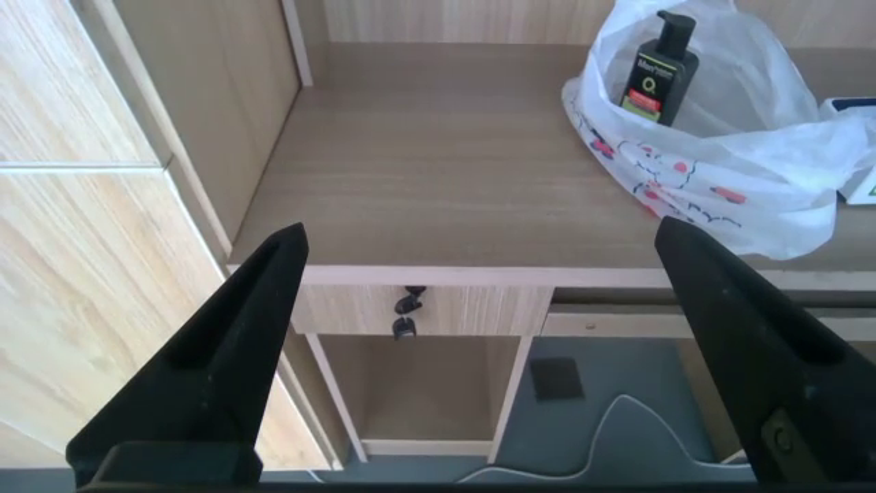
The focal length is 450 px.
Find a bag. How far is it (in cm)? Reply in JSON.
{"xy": [726, 138], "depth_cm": 39.2}
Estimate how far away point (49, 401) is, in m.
0.66
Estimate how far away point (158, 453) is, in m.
0.07
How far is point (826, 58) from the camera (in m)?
0.72
